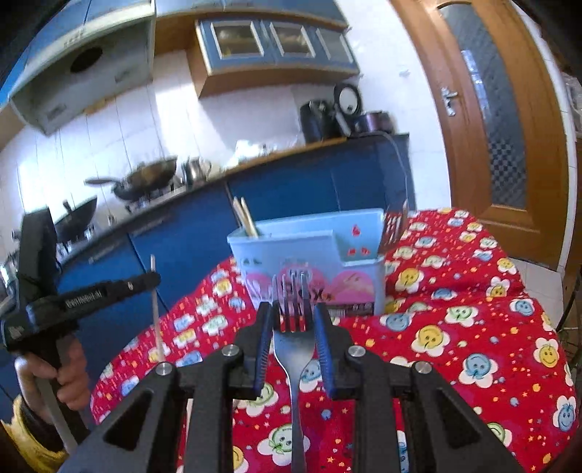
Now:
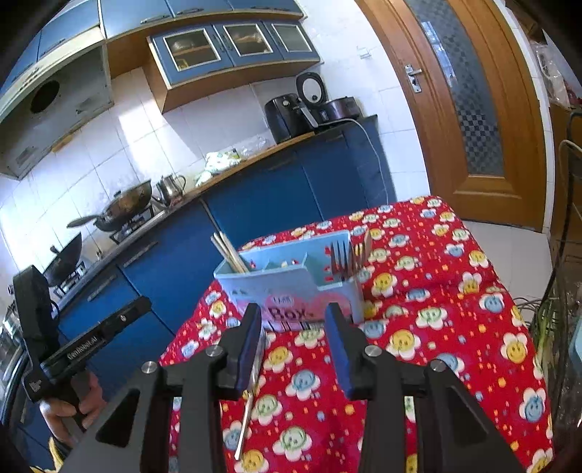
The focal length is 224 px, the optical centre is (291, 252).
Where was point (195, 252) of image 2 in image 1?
[208, 234]
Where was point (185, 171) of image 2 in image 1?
[212, 157]
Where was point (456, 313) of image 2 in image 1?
[487, 313]
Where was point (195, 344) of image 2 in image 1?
[191, 318]
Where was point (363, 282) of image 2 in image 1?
[386, 275]
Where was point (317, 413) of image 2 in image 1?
[321, 409]
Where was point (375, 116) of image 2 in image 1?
[407, 135]
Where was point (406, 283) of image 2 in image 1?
[432, 280]
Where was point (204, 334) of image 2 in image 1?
[202, 309]
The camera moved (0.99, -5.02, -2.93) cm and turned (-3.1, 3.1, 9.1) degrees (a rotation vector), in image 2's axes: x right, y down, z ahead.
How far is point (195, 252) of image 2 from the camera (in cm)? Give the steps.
In image 1: (208, 234)
Lens distortion: too large to triangulate
Estimated depth: about 74.1 cm
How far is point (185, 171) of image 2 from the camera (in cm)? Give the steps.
In image 1: (212, 157)
Lens distortion: too large to triangulate
Estimated depth: about 109.8 cm
